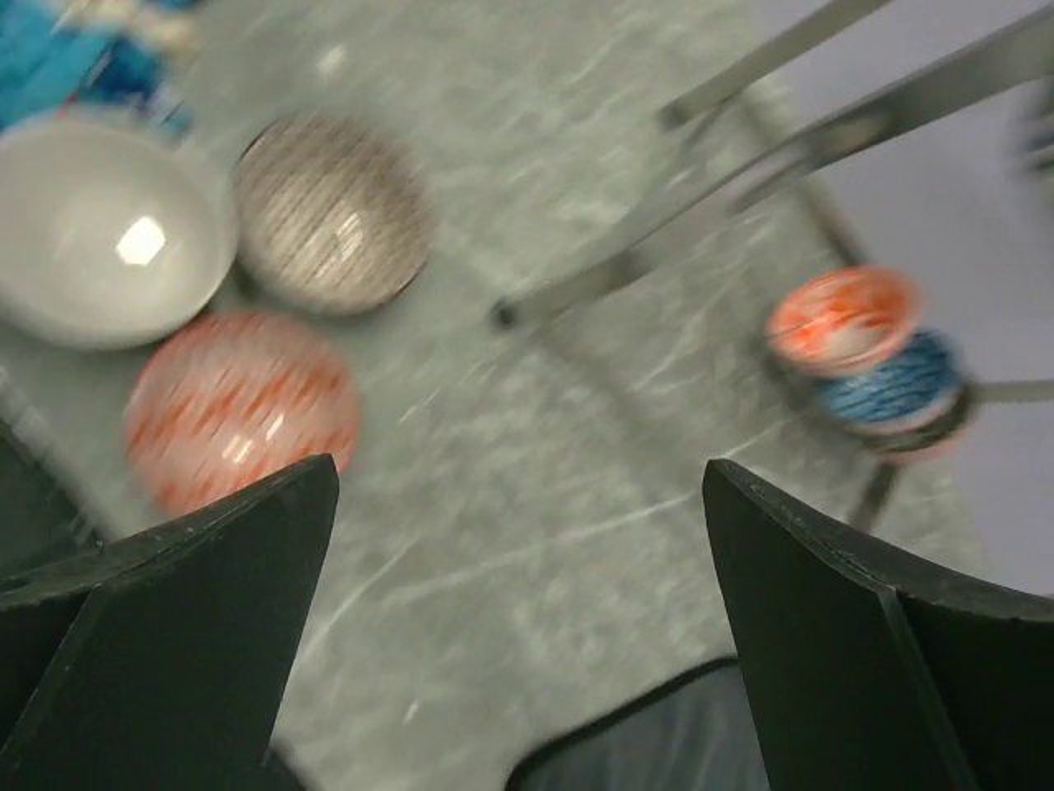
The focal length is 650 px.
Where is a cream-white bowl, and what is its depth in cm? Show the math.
Position in the image: (119, 221)
Edge pixels: (119, 124), (119, 346)
Apparent size = 346 - 124 = 222 px
Actual size ~ 11.6 cm
Distance from the camera = focal length * actual size / apparent size = 650 * 11.6 / 222 = 34.0 cm
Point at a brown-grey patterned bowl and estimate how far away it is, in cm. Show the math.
Position in the image: (331, 201)
Edge pixels: (334, 117), (334, 313)
Apparent size = 313 - 117 = 196 px
Actual size ~ 11.7 cm
Distance from the camera = focal length * actual size / apparent size = 650 * 11.7 / 196 = 38.8 cm
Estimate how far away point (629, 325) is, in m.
0.559
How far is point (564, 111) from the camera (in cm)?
53.9
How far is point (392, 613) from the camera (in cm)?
44.7
